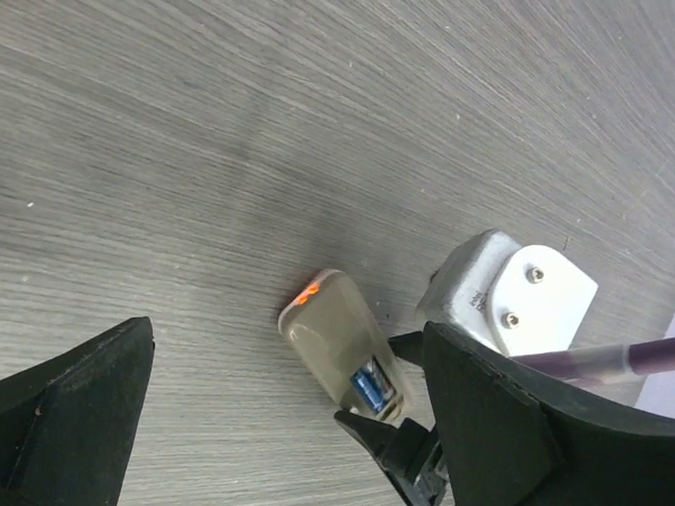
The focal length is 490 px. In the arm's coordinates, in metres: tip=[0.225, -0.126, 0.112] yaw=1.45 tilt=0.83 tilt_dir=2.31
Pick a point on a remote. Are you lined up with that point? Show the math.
Remote: pixel (336, 340)
Going straight down, the gripper lands at: (163, 263)
Error right in the picture: about 0.091 m
Error up in the picture: about -0.055 m
Picture right, in the arm's axes = (cos(yaw), sin(yaw)) = (cos(1.45), sin(1.45)) = (0.121, 0.993)
Picture up, in the arm's axes = (-sin(yaw), cos(yaw)) = (-0.993, 0.121)
Move = error right * picture right + error up * picture up = 0.091 * (0.121, 0.993) + (-0.055) * (-0.993, 0.121) = (0.066, 0.084) m
Target = tip + move = (0.225, -0.126) + (0.066, 0.084) = (0.291, -0.042) m
Length of the move = sqrt(0.066^2 + 0.084^2) = 0.107 m
Lined up (within 0.02 m)? 0.107 >= 0.02, so no
